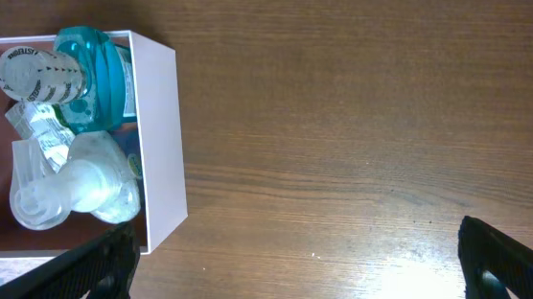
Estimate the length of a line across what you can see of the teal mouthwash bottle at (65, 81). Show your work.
Real size ≈ 6.7 cm
Opposite edges: (61, 31), (70, 127)
Apparent size = √((70 − 61)² + (127 − 31)²) = 96 px
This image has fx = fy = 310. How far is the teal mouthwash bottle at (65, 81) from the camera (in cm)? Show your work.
Distance = focal length × real size ÷ apparent size = 310 × 6.7 ÷ 96 = 21.6 cm
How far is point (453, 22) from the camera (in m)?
0.332
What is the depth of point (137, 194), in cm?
26.4
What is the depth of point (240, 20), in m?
0.341
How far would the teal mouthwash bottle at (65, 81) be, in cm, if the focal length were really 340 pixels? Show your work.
Distance = focal length × real size ÷ apparent size = 340 × 6.7 ÷ 96 = 23.7 cm
